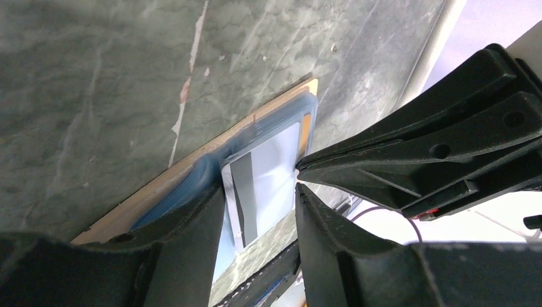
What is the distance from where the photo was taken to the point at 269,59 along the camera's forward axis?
5.45 inches

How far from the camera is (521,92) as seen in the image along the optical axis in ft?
0.41

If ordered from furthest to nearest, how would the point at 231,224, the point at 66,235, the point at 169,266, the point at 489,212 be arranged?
the point at 489,212, the point at 231,224, the point at 66,235, the point at 169,266

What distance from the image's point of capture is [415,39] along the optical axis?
1.250 ft

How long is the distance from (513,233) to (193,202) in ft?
1.77

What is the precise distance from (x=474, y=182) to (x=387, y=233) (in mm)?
604

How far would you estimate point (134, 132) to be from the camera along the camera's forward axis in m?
0.10

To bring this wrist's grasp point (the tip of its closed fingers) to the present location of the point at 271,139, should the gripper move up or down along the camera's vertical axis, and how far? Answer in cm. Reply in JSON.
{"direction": "up", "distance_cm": 2.6}

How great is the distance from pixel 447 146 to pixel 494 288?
13.4 centimetres

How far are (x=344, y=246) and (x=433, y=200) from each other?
14.0 cm

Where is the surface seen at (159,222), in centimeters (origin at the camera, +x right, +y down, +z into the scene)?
(-3.6, 2.2, 9.0)

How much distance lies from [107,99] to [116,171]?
0.03 m

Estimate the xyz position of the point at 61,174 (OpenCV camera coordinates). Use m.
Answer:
(-0.063, 0.006, 0.083)

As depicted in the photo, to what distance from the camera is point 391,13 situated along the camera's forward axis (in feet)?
0.83

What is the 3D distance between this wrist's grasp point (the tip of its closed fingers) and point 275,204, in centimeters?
4.4

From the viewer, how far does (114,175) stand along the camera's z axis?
0.10m

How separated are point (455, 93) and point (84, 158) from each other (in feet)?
0.56

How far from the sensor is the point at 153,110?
0.323 feet

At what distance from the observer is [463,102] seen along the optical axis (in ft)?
0.47

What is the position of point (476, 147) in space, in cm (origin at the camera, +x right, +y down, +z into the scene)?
(10.2, -0.4, 13.5)

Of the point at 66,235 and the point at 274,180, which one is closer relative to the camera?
the point at 66,235

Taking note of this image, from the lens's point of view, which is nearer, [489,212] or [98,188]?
[98,188]

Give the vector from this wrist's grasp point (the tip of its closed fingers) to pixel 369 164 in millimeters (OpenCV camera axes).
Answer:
(64, -12, 12)

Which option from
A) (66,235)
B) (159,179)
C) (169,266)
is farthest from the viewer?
(159,179)

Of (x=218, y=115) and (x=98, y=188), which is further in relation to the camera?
(x=218, y=115)

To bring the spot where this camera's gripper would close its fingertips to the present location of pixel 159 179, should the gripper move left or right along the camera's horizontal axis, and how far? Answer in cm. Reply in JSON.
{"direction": "left", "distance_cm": 4.0}

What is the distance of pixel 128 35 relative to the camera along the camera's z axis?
80 mm
